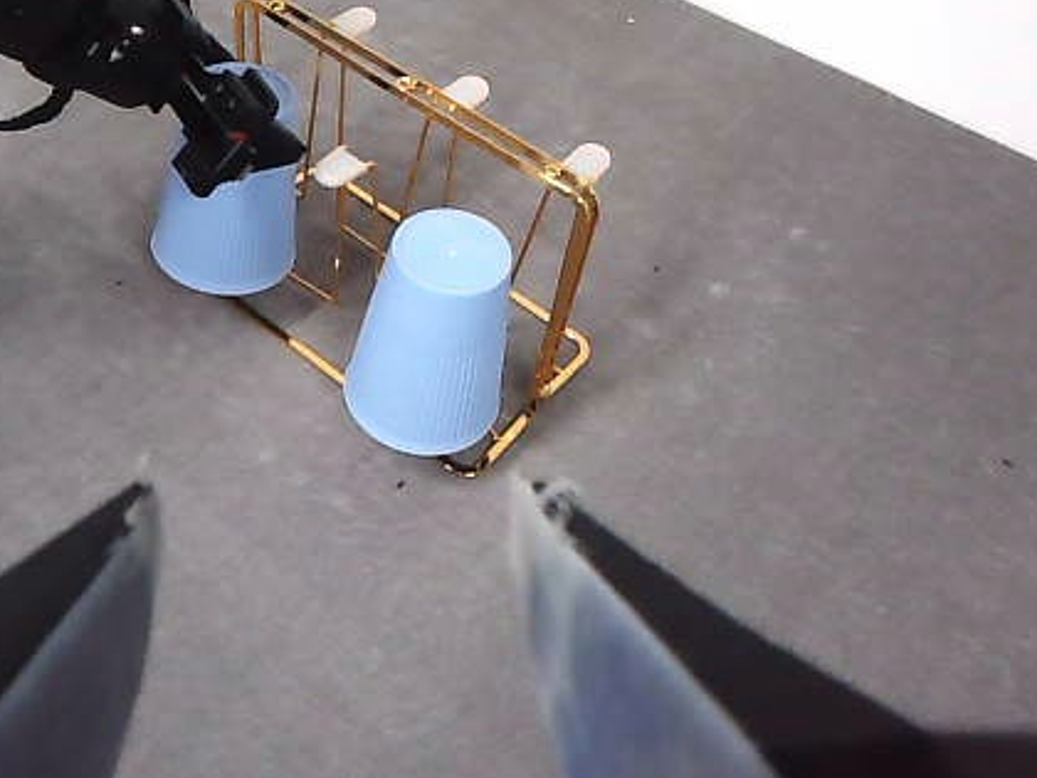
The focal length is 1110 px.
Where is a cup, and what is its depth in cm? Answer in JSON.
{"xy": [423, 379], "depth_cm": 52.5}
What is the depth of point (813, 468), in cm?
61.8
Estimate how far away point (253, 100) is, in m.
0.507
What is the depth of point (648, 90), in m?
0.822
